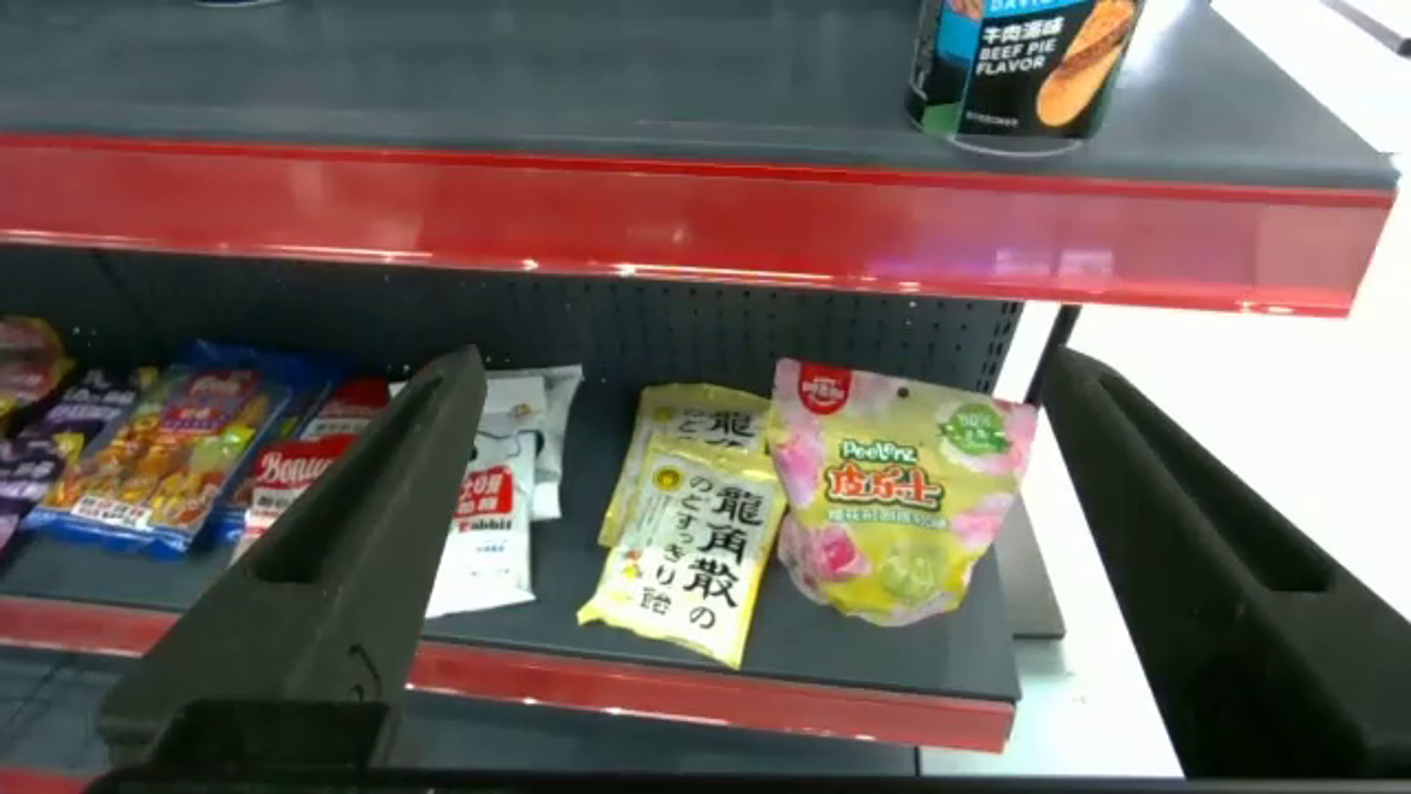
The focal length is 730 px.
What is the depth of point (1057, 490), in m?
1.285
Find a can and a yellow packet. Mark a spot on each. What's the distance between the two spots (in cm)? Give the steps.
Can: pixel (1017, 62), depth ≈ 21.3 cm
Yellow packet: pixel (688, 559), depth ≈ 59.5 cm
Offset across the image ≈ 25.2 cm
Depth offset = 59.5 − 21.3 = 38.2 cm
Straight-line distance = √(offset across the image² + depth offset²) = √(25.2² + 38.2²) = 45.8 cm
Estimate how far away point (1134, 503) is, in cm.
9.8
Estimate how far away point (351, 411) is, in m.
0.735
